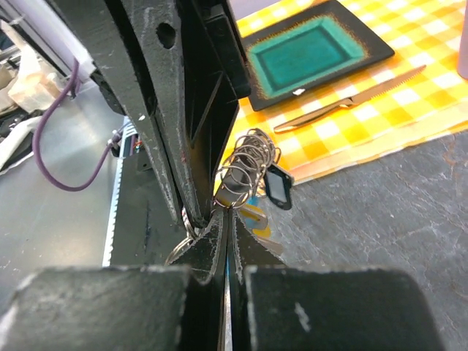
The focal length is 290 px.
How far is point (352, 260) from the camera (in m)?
0.275
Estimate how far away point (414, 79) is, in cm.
36.8
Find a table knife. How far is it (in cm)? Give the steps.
Pixel: (363, 96)
Edges: (276, 132), (420, 72)
Span in the image = sqrt((420 - 276)^2 + (132 - 72)^2) = 156 px
Real span ≈ 20.2 cm
Distance = focal length * real span / span in the image = 290 * 20.2 / 156 = 37.6 cm
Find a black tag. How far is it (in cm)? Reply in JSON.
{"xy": [278, 180], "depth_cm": 16.8}
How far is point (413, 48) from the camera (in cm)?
39.8
